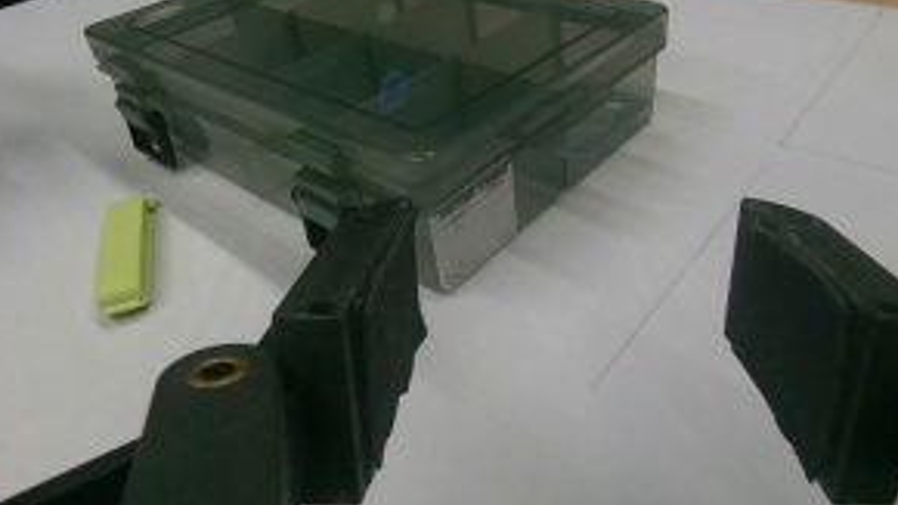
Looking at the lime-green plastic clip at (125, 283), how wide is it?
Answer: approximately 15 mm
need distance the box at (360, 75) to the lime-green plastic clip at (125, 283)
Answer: approximately 115 mm
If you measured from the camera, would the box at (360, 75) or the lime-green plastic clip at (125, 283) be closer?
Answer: the lime-green plastic clip
